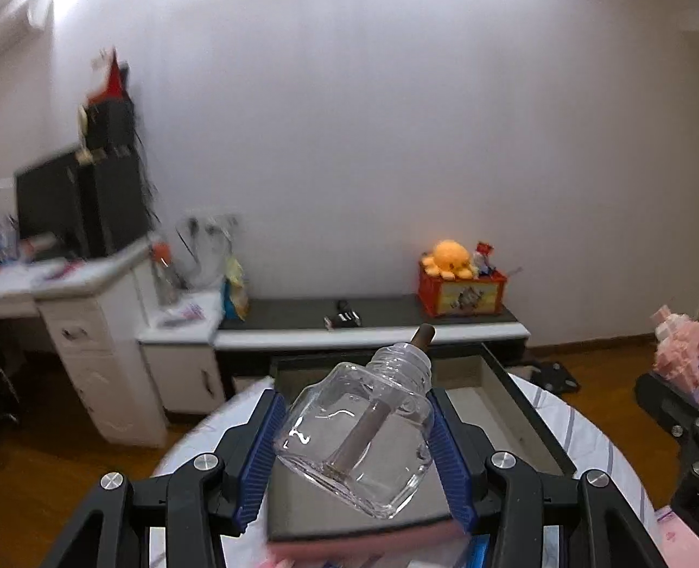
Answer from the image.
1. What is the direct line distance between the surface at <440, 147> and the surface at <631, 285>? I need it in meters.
1.530 m
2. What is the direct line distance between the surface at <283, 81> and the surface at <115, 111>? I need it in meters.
0.644 m
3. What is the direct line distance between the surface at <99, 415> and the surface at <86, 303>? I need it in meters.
0.514 m
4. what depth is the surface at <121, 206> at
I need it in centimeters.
99.9 cm
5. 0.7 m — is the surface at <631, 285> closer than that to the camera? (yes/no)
no
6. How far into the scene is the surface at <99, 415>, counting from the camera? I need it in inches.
38.2 in
